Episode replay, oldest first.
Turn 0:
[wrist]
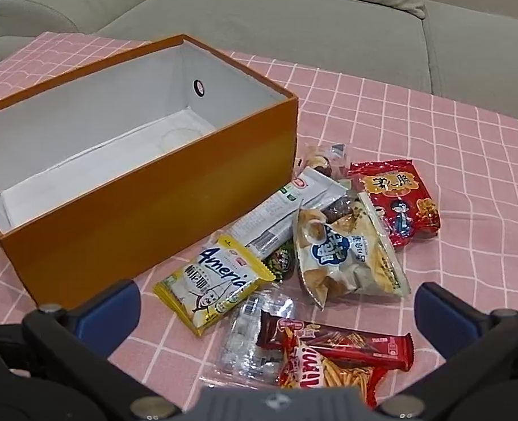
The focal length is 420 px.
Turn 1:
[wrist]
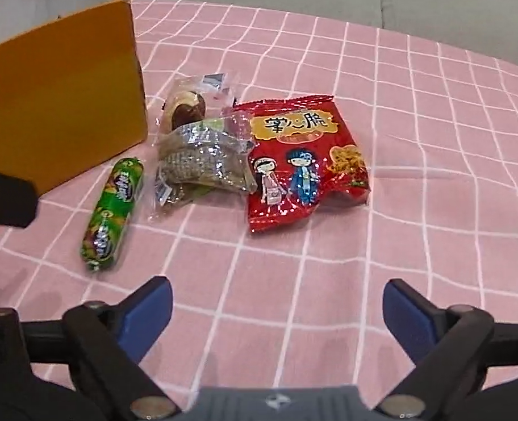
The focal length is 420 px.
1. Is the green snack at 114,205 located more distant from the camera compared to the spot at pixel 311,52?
no
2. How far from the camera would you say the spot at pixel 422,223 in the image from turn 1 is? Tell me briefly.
26.6cm.
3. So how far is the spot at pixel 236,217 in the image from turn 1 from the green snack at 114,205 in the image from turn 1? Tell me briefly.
roughly 7.7cm
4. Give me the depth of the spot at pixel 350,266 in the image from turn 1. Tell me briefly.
Around 24.0cm.
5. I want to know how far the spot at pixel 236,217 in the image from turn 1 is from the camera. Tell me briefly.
27.0cm from the camera.
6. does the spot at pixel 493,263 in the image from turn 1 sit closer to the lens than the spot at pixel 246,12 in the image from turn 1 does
yes
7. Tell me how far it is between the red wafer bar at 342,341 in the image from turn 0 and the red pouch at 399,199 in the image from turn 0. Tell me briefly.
Straight line: 18.3cm.
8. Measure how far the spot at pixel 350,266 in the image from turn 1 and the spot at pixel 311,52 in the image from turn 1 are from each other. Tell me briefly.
approx 27.5cm
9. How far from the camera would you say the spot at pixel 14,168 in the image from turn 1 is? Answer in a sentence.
I'd estimate 24.8cm.
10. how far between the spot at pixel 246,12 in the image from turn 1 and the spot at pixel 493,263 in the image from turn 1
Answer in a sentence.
I'd say 42.4cm.
